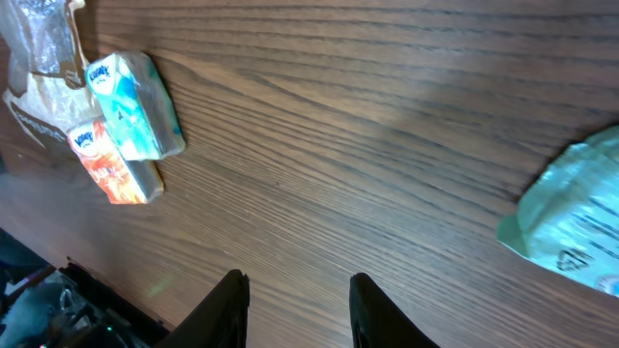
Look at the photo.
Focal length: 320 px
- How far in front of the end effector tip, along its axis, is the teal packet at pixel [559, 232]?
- 29 mm
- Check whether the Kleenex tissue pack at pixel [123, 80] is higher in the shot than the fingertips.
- Yes
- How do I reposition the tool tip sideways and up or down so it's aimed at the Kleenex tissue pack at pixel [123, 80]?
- Left: 120 mm, then up: 41 mm
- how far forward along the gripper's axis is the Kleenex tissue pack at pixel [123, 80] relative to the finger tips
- 136 mm
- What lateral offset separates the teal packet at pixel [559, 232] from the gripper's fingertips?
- Right: 98 mm
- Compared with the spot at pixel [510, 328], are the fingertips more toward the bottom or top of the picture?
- Top
